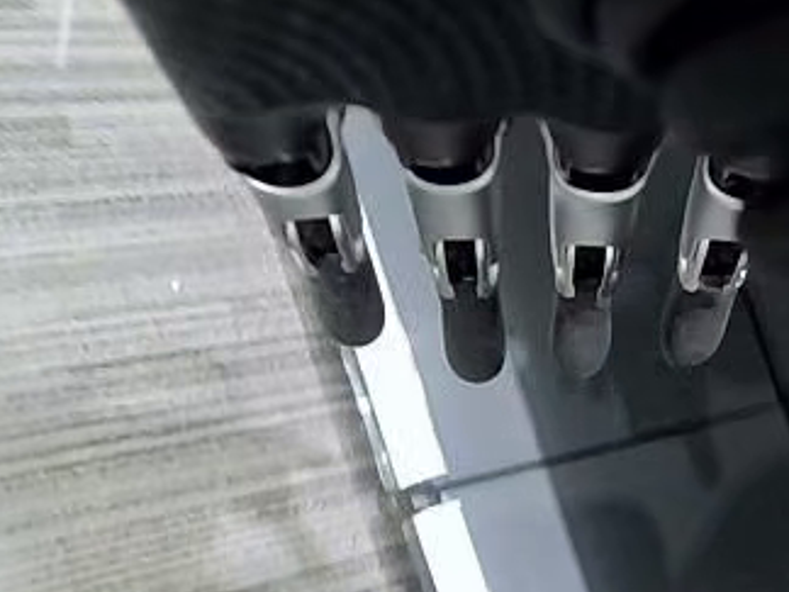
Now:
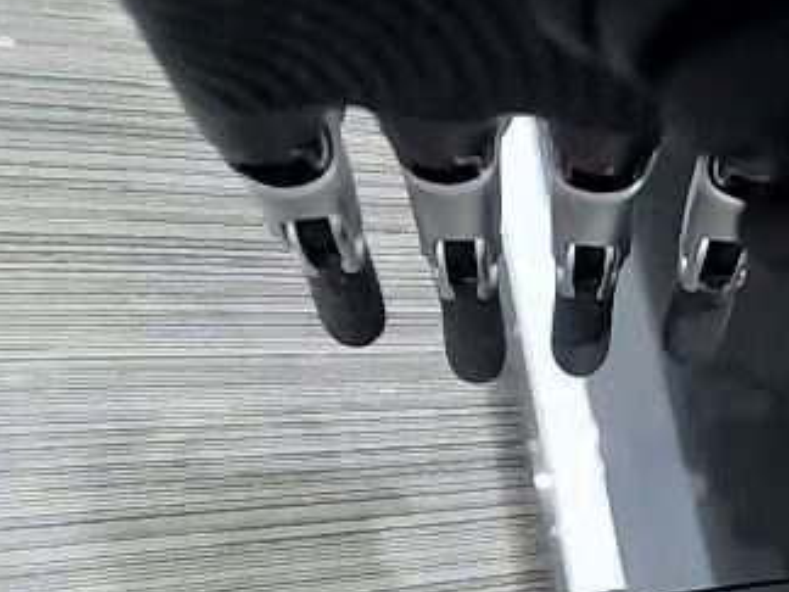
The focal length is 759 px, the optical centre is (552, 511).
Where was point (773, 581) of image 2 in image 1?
[598, 449]
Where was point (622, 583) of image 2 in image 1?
[445, 468]
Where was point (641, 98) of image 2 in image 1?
on the gripper
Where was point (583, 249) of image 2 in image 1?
on the gripper
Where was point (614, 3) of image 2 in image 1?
on the gripper
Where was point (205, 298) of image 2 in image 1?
out of view
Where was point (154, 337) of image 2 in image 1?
out of view
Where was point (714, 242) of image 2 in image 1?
on the gripper
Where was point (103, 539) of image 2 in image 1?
out of view
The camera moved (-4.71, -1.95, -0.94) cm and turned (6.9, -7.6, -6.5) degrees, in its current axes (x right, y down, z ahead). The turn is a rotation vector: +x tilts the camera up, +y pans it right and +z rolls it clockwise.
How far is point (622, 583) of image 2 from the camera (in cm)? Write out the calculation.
In image 1: (445, 468)
Lens distortion: small
Without the rotation = (445, 468) rotated by (-6.9, 7.6, 6.5) degrees = (547, 553)
Parallax in x = 547 - 622 = -75 px
Pixels from centre = 547 - 552 = -5 px
Depth = (focal length * move right - pixels from centre * move ahead) / parallax = (759 * (-4.71) - (-5) * (-0.94)) / (-75) = (-3574.89 - 4.7) / (-75) = -3579.59 / (-75) = 47.7 cm
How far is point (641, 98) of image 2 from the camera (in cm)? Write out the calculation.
In image 1: it moves with the camera, so can't triangulate
Estimated depth: about 7.3 cm
